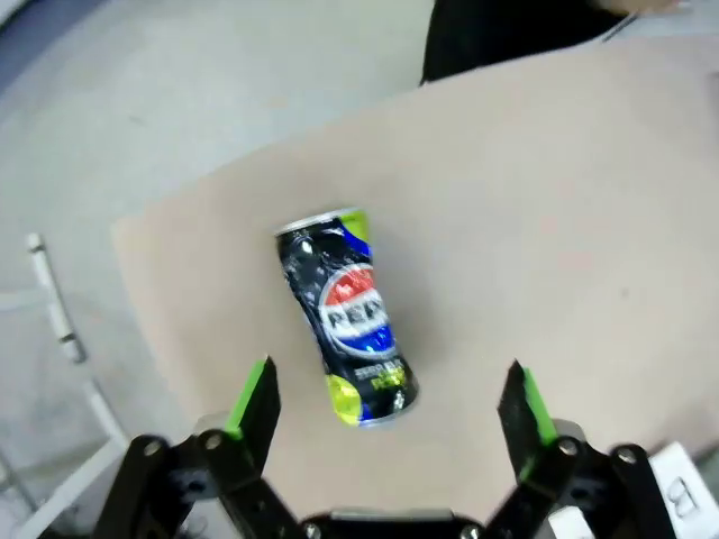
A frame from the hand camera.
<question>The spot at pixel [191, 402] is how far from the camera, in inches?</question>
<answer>10.3 inches.</answer>
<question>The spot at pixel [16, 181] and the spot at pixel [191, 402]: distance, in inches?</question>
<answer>58.8 inches.</answer>
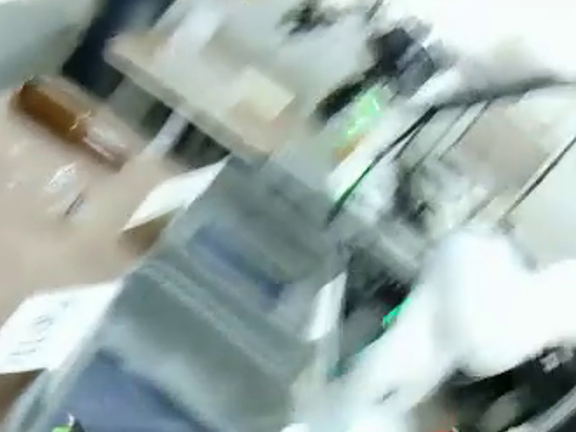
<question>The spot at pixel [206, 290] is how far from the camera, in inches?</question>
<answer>27.0 inches.</answer>
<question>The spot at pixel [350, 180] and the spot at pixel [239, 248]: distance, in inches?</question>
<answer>43.4 inches.</answer>
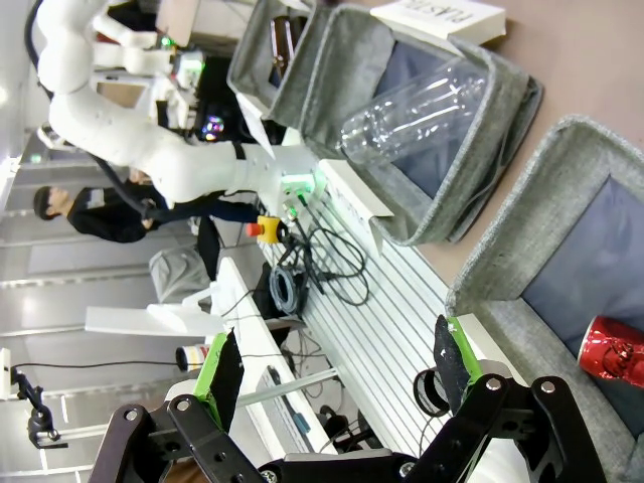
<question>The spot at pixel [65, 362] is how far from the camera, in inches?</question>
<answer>96.9 inches.</answer>
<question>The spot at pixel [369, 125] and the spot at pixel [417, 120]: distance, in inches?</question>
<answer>2.9 inches.</answer>
